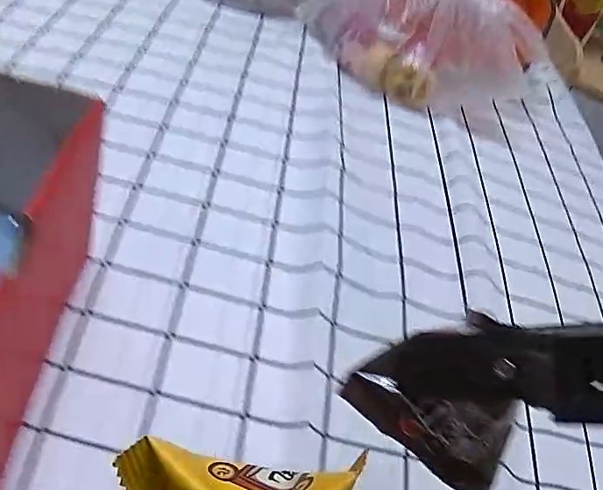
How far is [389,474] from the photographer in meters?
0.327

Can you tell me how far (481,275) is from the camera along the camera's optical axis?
1.549ft

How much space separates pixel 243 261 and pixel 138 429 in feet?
0.453

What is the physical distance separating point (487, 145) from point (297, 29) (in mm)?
235

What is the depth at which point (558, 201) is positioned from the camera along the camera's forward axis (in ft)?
1.967

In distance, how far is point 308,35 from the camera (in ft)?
2.224

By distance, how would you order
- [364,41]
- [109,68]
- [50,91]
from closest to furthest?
[50,91], [109,68], [364,41]

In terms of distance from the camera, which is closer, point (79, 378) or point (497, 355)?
point (497, 355)

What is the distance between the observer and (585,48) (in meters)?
0.959

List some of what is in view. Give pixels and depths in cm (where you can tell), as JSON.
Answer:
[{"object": "red cardboard box", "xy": [34, 323]}, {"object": "table", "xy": [332, 253], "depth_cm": 43.5}]

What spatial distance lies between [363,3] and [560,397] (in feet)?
1.829

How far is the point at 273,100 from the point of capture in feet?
1.837

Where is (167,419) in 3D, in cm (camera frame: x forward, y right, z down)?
(31.0, -6.5, 8.5)

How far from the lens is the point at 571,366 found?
0.405 ft

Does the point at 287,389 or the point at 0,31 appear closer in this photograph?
the point at 287,389

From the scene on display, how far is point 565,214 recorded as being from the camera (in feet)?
1.925

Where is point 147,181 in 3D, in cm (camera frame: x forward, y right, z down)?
(43.5, -10.3, -4.4)

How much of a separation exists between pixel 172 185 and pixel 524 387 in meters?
0.342
